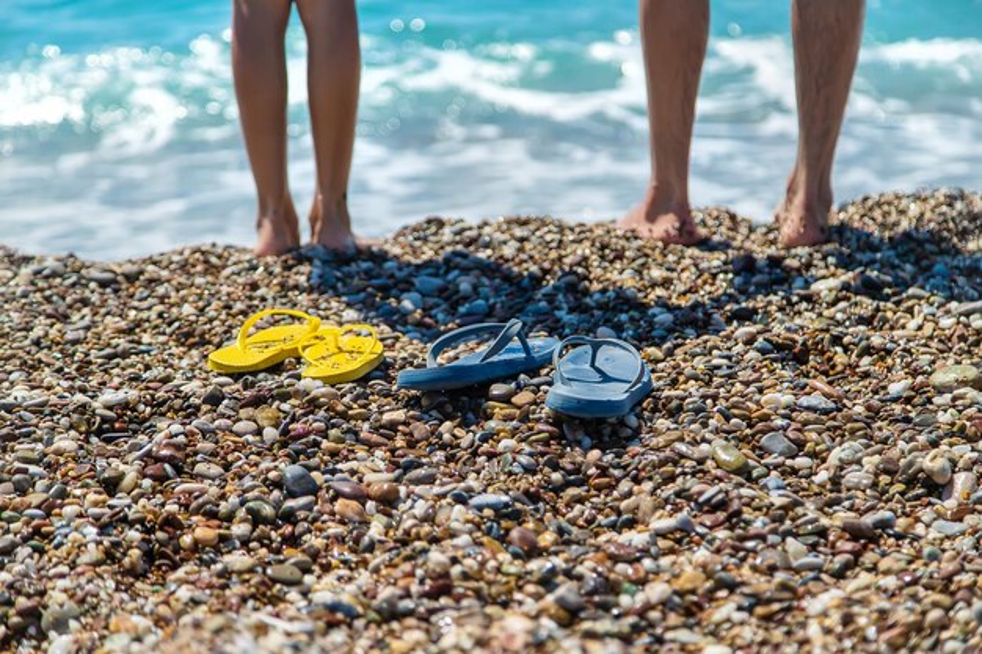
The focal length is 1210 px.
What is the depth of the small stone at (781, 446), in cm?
297.9
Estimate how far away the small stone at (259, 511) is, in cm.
271.9
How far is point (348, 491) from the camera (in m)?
2.77
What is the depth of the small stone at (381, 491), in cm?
276.0
